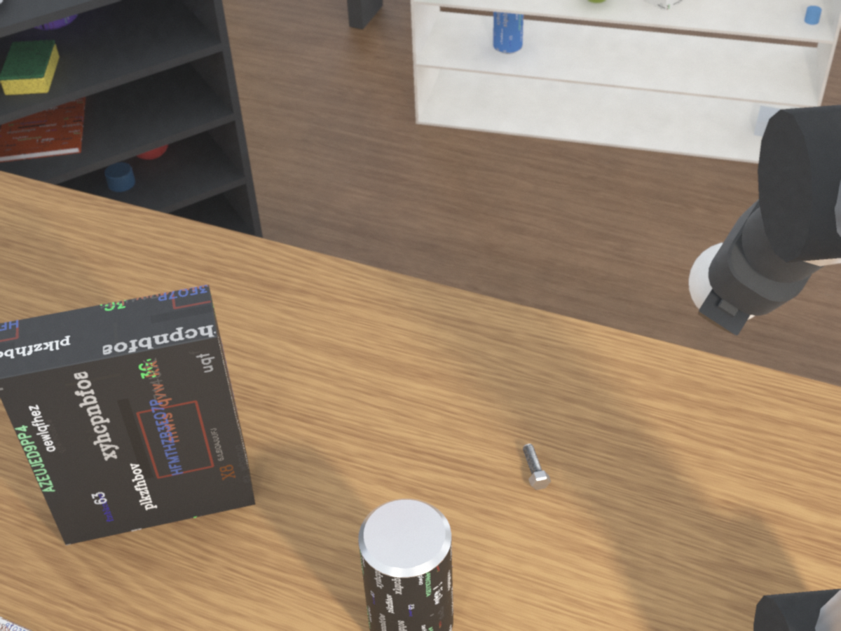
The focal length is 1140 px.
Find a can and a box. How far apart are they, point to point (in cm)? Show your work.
Can: at (407, 567), depth ~ 78.6 cm
Box: at (126, 413), depth ~ 86.3 cm
Gap across the image ~ 23.5 cm
Depth gap = 86.3 - 78.6 = 7.7 cm
Straight-line distance = sqrt(gap across the image**2 + depth gap**2) = sqrt(23.5**2 + 7.7**2) = 24.7 cm
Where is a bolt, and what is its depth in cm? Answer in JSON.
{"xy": [535, 469], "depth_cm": 97.9}
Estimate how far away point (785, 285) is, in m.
0.816
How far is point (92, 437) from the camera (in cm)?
87.2
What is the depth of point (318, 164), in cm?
253.5
